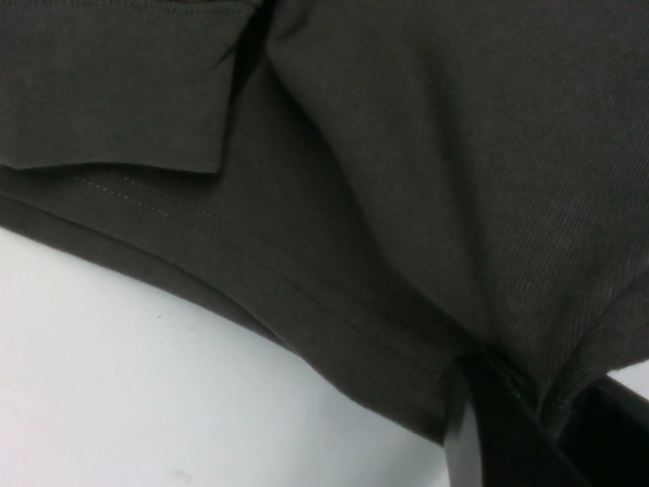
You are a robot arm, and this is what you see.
Is pixel (427, 46) less than 5 centimeters out from the lens? True or false?

false

I want to know how far pixel (87, 145) is from the camera.

14.2 centimeters

How far is pixel (174, 118) beyond pixel (606, 202) as seen from the camera?

3.2 centimeters

Checking: how far is pixel (315, 412) from my camera right now?

23.8 centimeters

What's the camera depth reading for pixel (634, 85)?

11.0 centimeters

depth from camera for pixel (617, 42)

11.1 centimeters

